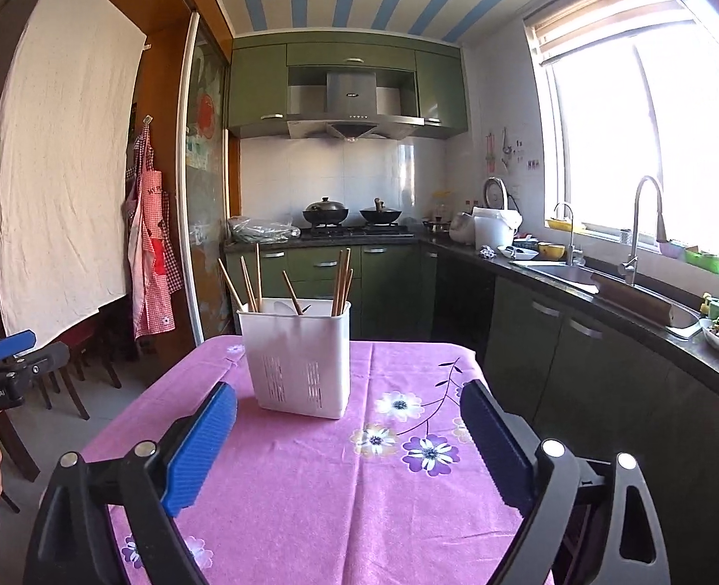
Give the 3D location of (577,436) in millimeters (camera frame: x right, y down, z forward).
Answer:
(650, 408, 638)

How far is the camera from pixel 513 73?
138.5 cm

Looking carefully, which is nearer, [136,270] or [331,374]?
[331,374]

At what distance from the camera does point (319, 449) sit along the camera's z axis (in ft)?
1.111

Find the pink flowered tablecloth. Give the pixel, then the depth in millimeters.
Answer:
[323, 498], 265 millimeters

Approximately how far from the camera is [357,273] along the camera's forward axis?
1978mm

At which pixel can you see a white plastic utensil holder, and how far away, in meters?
[298,360], 0.374 meters

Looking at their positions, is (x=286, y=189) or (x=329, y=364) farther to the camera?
(x=286, y=189)

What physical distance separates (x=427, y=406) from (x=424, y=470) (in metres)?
0.128

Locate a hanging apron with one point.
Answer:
(153, 257)

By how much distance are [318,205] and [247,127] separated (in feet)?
2.605

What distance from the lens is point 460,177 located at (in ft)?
7.339

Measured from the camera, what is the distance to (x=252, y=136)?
2080 mm

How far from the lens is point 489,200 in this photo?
67.60 inches

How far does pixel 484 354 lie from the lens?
1.244 metres

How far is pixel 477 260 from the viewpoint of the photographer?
125.9 centimetres

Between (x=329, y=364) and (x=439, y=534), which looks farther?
(x=329, y=364)

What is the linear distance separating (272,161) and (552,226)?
203.1 centimetres

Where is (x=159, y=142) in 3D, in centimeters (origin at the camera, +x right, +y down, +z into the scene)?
(-94.5, -73.9, 108.3)

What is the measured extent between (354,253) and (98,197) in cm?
150.8
